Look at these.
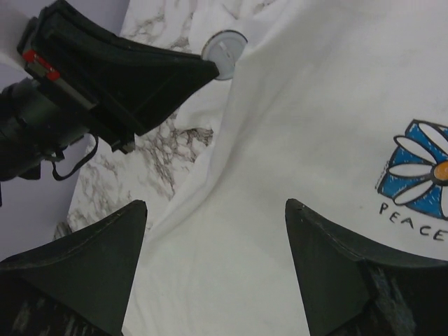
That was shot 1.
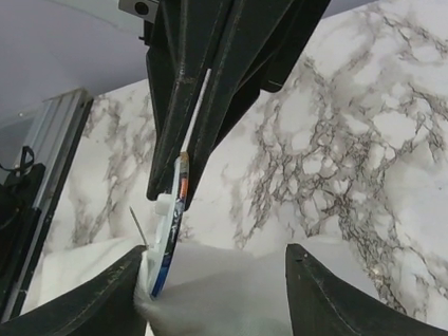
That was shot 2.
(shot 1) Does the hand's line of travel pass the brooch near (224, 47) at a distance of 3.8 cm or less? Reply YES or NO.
YES.
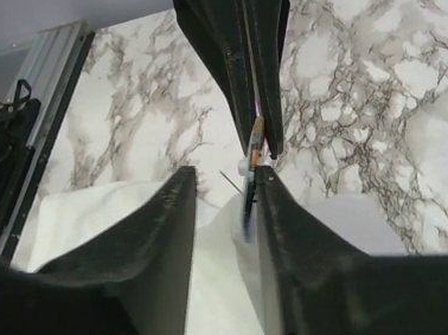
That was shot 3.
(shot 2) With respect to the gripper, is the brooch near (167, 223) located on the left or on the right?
Left.
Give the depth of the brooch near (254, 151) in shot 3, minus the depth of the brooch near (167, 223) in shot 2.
5.8 cm.
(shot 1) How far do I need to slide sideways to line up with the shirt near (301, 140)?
8.7 cm right.
